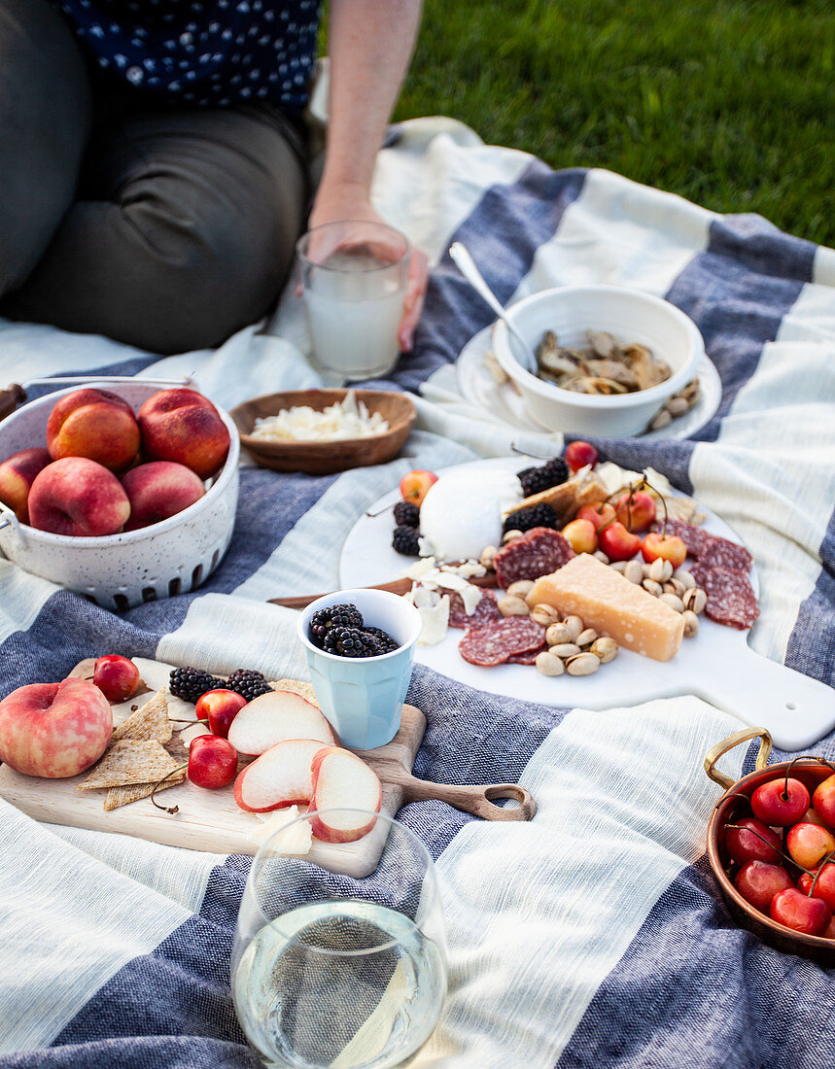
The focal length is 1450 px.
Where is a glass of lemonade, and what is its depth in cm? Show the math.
Location: (354, 295)
Edge pixels: (350, 221), (359, 378)
Span in pixels = √((359 - 350)² + (378 - 221)²) = 157 px
True span ≈ 12.0 cm
Distance from the camera = focal length × true span / span in pixels = 1450 × 12.0 / 157 = 110.8 cm
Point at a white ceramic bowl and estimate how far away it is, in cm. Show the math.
Location: (572, 332)
Edge pixels: (497, 356), (703, 354)
Span in pixels = √((703 - 497)² + (356 - 354)²) = 206 px
True span ≈ 15.1 cm
Distance from the camera = focal length × true span / span in pixels = 1450 × 15.1 / 206 = 106.3 cm
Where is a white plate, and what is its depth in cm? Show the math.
Location: (520, 416)
Edge pixels: (458, 380), (714, 409)
Span in pixels = √((714 - 458)² + (409 - 380)²) = 258 px
True span ≈ 19.4 cm
Distance from the camera = focal length × true span / span in pixels = 1450 × 19.4 / 258 = 109.0 cm
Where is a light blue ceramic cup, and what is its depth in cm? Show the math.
Location: (364, 679)
Edge pixels: (357, 747), (370, 591)
Span in pixels = √((370 - 357)² + (747 - 591)²) = 157 px
True span ≈ 8.5 cm
Distance from the camera = focal length × true span / span in pixels = 1450 × 8.5 / 157 = 78.5 cm
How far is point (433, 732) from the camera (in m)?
0.83
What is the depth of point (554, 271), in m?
1.21
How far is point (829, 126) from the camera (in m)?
1.40
